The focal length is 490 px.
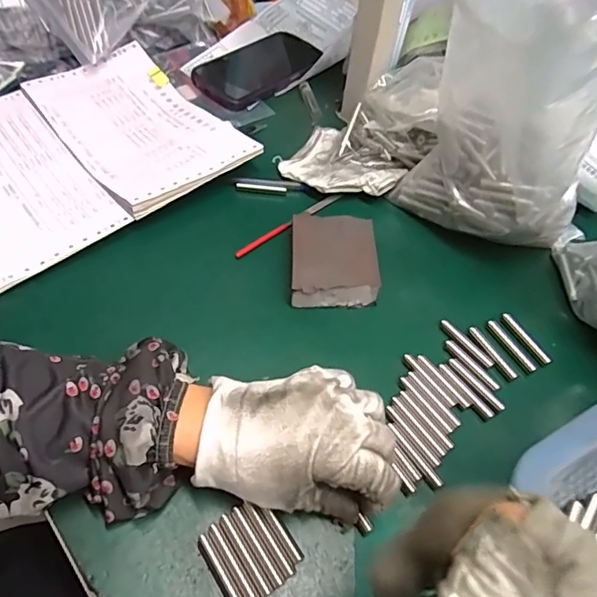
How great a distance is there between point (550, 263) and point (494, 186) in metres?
0.117

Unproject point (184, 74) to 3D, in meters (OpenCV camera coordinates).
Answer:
(-0.135, -0.263, 0.574)

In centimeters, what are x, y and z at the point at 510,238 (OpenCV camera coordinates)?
(18.1, -5.1, 43.4)

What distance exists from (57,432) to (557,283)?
42.3 cm

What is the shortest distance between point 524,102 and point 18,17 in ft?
1.729

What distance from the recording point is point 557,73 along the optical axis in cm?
30.4

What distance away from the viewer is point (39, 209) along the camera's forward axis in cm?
43.4

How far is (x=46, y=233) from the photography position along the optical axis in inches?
16.27

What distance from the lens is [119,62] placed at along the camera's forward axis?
558 millimetres

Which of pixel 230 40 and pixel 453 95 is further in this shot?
pixel 230 40

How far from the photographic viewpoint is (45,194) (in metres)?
0.444

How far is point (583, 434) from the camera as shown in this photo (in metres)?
0.249

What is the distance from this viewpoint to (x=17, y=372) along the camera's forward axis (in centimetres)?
27.2

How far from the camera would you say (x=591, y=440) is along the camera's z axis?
0.247m

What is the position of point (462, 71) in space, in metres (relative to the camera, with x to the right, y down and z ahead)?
(0.121, -0.169, 0.374)

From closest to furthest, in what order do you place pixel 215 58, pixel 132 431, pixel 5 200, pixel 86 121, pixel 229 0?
1. pixel 132 431
2. pixel 5 200
3. pixel 86 121
4. pixel 215 58
5. pixel 229 0

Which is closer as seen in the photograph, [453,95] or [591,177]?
[453,95]

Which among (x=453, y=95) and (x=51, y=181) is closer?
(x=453, y=95)

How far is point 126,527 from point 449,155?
1.189 ft

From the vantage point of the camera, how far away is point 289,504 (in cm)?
27.6

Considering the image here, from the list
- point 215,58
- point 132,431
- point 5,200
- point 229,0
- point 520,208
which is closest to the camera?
point 132,431

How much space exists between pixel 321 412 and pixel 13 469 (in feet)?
0.561

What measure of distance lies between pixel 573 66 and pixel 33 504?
1.314ft
